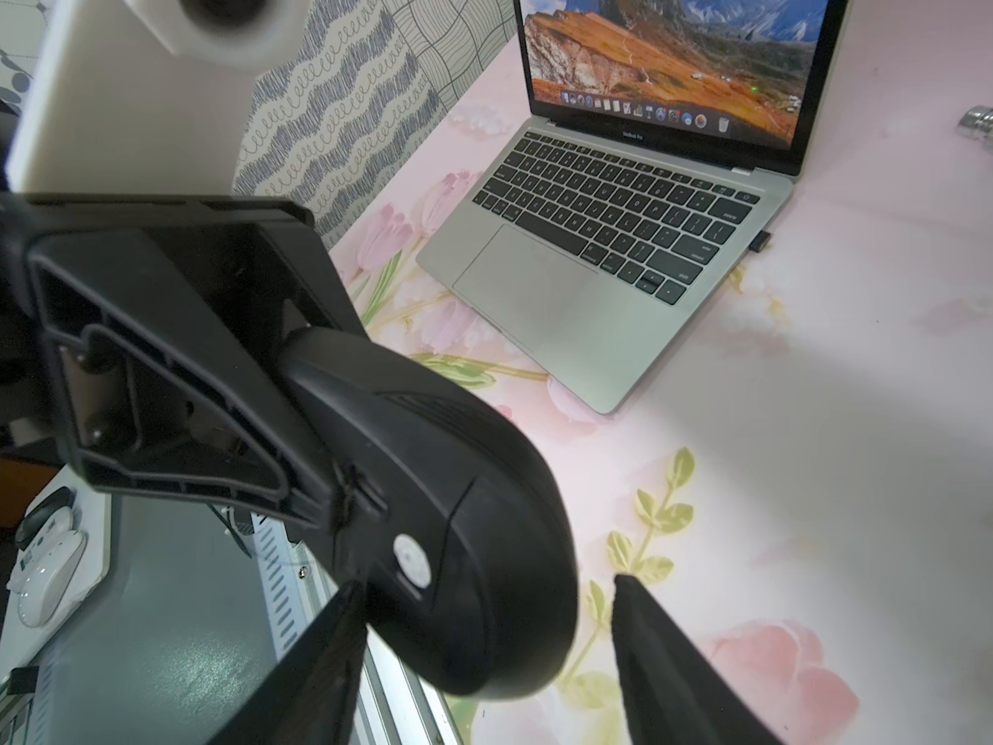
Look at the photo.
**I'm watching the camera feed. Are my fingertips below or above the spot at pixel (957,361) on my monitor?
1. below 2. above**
1

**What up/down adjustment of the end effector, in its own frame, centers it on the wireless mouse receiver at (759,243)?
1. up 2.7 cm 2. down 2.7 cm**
1

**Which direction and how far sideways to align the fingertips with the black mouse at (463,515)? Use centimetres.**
Left 0.4 cm

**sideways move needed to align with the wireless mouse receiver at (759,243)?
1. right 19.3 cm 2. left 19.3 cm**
1

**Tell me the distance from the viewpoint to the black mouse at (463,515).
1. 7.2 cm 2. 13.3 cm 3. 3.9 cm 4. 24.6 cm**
1

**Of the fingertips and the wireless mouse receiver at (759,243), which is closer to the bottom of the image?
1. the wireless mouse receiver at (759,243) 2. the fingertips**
2

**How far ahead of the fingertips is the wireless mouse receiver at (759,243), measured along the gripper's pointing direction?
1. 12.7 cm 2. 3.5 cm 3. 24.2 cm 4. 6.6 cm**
3

